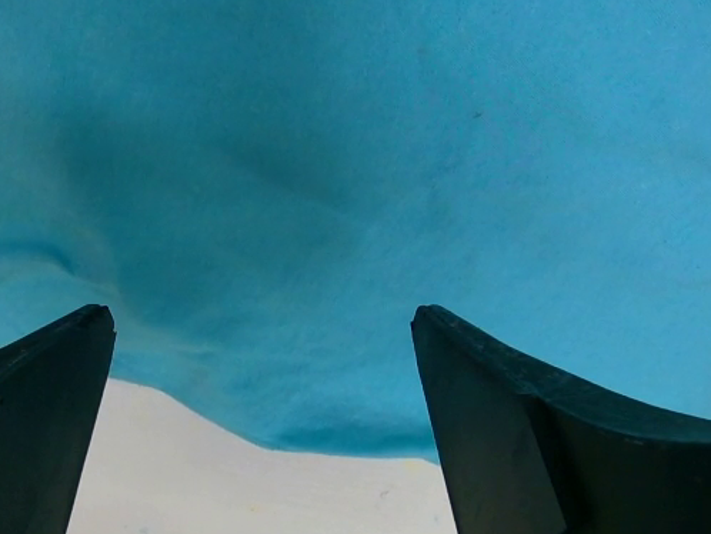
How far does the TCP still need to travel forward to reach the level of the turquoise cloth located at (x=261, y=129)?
4.2cm
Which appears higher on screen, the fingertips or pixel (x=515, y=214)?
pixel (x=515, y=214)
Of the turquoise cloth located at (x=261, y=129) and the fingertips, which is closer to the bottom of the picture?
the fingertips
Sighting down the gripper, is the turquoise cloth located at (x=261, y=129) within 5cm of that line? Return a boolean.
true
